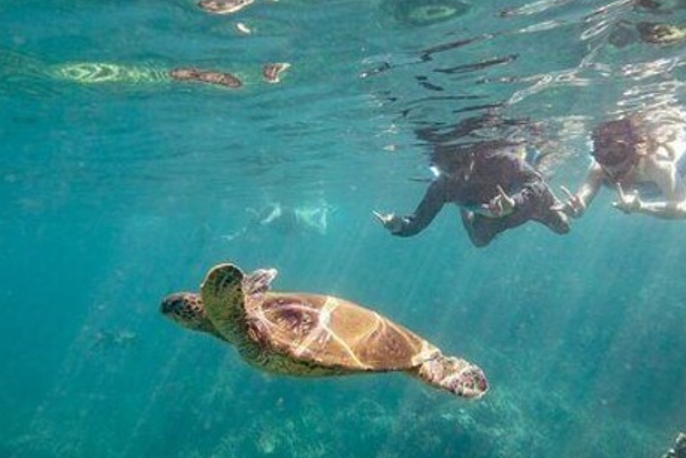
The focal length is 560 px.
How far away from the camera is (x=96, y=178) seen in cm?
3673

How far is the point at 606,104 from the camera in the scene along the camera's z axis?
54.4 ft

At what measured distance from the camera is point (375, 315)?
4840 mm

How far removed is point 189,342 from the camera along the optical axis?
46033 mm

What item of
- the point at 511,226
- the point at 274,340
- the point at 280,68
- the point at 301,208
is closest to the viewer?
the point at 274,340

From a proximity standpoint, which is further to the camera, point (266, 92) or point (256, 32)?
point (266, 92)

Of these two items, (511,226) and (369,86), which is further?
(369,86)

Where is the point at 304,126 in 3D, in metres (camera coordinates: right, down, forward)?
(-1.25, -3.84, 22.05)

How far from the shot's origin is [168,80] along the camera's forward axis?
17.1 m

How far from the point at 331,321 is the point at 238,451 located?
72.2ft

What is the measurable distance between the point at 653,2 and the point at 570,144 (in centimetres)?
1366

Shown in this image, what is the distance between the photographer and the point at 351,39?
13.0m

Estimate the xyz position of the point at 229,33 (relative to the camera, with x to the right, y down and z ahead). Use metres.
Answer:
(-2.33, -4.27, 13.28)

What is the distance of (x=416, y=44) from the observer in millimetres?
12782

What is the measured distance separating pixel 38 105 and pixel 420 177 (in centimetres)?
1821

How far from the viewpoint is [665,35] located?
36.3 feet

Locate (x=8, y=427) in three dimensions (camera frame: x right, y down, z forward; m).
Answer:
(-19.81, 12.23, 38.24)

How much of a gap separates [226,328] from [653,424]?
25723 mm

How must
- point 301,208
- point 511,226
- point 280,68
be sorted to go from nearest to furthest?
point 511,226 → point 280,68 → point 301,208

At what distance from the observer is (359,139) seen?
23.9 m

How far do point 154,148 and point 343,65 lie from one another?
15.0 metres

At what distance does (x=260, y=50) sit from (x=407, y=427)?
14761mm

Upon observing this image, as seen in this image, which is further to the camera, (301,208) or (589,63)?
(301,208)
